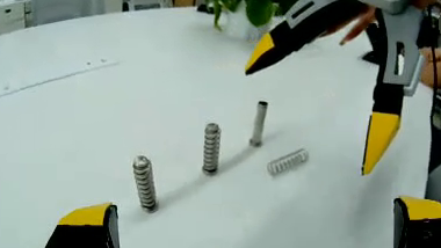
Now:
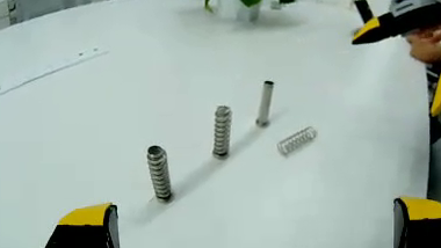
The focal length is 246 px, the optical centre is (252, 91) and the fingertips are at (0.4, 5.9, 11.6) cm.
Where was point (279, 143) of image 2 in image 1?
[269, 163]
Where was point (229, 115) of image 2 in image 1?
[218, 132]
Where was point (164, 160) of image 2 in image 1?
[149, 170]
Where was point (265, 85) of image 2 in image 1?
[259, 105]
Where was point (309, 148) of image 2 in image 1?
[300, 170]
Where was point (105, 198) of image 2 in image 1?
[103, 200]
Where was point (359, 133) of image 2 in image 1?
[354, 158]
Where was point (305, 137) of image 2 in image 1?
[297, 159]
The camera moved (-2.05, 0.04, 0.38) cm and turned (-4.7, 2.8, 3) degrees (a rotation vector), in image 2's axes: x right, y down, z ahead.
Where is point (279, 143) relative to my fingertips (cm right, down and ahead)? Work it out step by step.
In image 1: (269, 163)
Lens distortion: small
Corrected for the turn = (269, 163) rotated by (4.7, -2.8, -3) degrees = (260, 141)
Disparity in x = 260 - 279 = -19 px
Pixels from centre = 260 - 252 = 8 px
Depth = (focal length × move right - pixels from centre × move ahead) / disparity = (246 × (-2.05) - 8 × 0.38) / (-19) = (-504.3 - 3.04) / (-19) = -507.34 / (-19) = 26.7 cm
Right of the camera = (x - centre x) × depth / focal length = (279 - 252) × 26.7 / 246 = 2.9 cm
Down from the camera = (y - centre y) × depth / focal length = (143 - 91) × 26.7 / 246 = 5.6 cm
From the fingertips = (right, down, depth) - fingertips = (2.9, 5.6, 26.7) - (0.4, 5.9, 11.6) = (2.5, -0.3, 15.1) cm
Would closing now pinch that exact spot? no
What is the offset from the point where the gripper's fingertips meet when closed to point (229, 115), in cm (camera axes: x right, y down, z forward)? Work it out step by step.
In image 1: (218, 132)
Lens distortion: small
Corrected for the turn = (218, 132) rotated by (4.7, -2.8, -3) degrees = (208, 114)
Disparity in x = 208 - 229 = -21 px
Pixels from centre = 208 - 252 = -44 px
Depth = (focal length × move right - pixels from centre × move ahead) / disparity = (246 × (-2.05) - (-44) × 0.38) / (-21) = (-504.3 - (-16.72)) / (-21) = -487.58 / (-21) = 23.2 cm
Right of the camera = (x - centre x) × depth / focal length = (229 - 252) × 23.2 / 246 = -2.2 cm
Down from the camera = (y - centre y) × depth / focal length = (115 - 91) × 23.2 / 246 = 2.3 cm
From the fingertips = (right, down, depth) - fingertips = (-2.2, 2.3, 23.2) - (0.4, 5.9, 11.6) = (-2.6, -3.6, 11.6) cm
Would closing now pinch that exact spot? no
